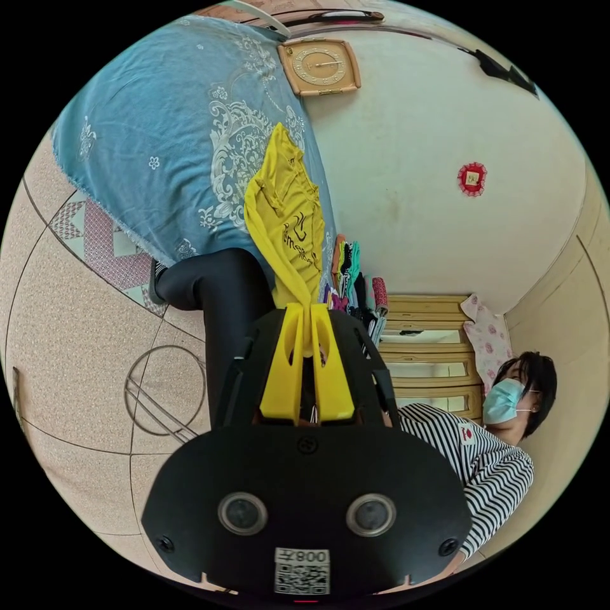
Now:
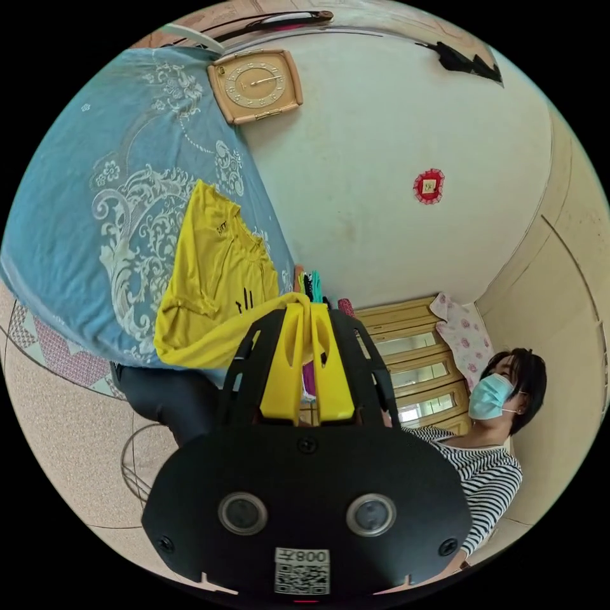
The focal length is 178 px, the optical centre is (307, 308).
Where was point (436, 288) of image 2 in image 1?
[470, 289]
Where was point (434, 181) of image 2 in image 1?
[477, 174]
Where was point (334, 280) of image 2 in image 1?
[373, 256]
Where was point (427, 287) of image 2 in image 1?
[462, 286]
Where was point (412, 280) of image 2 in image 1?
[448, 273]
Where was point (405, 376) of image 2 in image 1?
[424, 368]
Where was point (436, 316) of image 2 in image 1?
[465, 315]
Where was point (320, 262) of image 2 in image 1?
[362, 236]
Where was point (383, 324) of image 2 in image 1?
[413, 312]
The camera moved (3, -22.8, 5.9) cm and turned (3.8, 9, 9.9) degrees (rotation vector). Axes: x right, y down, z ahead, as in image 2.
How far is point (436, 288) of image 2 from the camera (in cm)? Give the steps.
In image 1: (470, 289)
Lens distortion: too large to triangulate
Depth ≈ 222.5 cm
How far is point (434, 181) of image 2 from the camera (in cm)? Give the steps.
In image 1: (477, 174)
Lens distortion: too large to triangulate
Depth ≈ 97.1 cm
